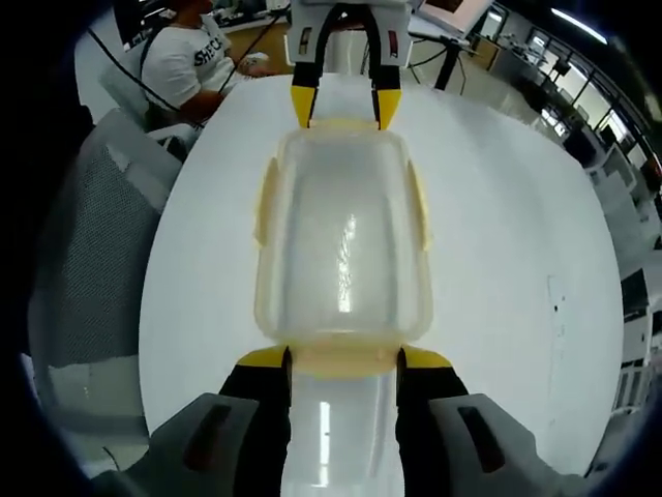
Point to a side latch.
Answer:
[417,206]

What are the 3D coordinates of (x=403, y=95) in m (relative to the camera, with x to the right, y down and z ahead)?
(0.130, -0.312, 0.344)

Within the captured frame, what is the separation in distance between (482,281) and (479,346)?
7.6 cm

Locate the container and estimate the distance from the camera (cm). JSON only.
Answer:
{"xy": [341, 238], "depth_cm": 19.7}

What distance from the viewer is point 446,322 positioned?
20.0 cm

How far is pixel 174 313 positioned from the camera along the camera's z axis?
190 mm

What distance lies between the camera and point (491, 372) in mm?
179

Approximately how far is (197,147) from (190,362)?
1.048 ft

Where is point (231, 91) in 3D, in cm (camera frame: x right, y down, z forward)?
(-23.8, -35.5, 34.6)

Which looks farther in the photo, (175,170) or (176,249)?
(175,170)

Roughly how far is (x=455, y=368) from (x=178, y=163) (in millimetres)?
472

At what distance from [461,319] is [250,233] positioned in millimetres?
247

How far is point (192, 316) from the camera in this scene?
191 mm

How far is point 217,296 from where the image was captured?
7.90 inches

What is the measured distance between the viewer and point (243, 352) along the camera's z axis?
183 millimetres

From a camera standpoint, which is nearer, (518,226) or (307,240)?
(307,240)

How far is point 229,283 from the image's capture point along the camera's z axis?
20.6cm

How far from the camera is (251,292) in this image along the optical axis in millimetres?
204

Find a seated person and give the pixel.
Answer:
(191,56)

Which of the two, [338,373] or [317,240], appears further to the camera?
[317,240]
